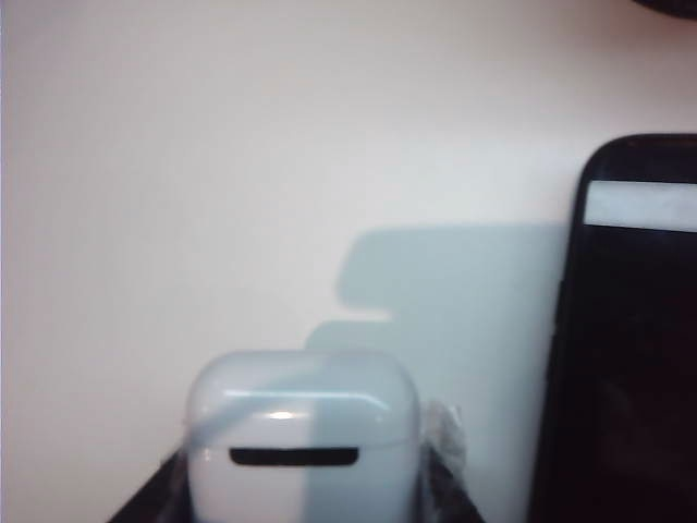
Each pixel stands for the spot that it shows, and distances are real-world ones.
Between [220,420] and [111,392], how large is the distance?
11.8 cm

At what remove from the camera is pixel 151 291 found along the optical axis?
188 millimetres

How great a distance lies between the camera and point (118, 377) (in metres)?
0.182

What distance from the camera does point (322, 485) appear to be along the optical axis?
84mm

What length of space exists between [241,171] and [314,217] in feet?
0.128

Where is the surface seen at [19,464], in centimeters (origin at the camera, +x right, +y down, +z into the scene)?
(-12.7, 7.7, 18.7)

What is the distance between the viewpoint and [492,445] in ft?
0.431

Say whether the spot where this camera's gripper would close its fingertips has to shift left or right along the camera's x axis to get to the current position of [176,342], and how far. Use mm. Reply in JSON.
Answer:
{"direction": "left", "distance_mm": 54}

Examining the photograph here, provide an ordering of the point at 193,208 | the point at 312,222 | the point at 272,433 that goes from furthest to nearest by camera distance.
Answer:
the point at 193,208
the point at 312,222
the point at 272,433

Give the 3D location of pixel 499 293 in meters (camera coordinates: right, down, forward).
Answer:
(0.041, 0.010, 0.142)

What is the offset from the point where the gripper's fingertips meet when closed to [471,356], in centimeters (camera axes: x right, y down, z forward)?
(4.2, -1.0, 4.4)

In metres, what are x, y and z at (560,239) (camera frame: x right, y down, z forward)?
(0.058, -0.006, 0.141)

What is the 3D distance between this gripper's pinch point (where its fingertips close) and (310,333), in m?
0.065

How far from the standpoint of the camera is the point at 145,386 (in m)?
0.176

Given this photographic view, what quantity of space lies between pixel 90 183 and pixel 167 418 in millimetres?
112

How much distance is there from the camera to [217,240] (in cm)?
18.4

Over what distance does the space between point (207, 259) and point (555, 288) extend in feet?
0.391

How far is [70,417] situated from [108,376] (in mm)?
21

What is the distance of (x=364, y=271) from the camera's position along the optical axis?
0.159 metres

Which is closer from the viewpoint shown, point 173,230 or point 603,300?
point 603,300

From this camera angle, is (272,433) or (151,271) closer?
(272,433)

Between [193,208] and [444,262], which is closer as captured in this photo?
[444,262]

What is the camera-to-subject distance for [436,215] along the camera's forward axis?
15.6 cm

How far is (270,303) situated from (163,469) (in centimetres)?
8.6

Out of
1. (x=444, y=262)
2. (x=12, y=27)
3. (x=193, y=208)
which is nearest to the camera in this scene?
(x=444, y=262)

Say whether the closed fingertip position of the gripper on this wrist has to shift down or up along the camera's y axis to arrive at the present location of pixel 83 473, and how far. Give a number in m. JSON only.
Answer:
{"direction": "down", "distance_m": 0.038}

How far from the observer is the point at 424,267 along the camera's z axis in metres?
0.152
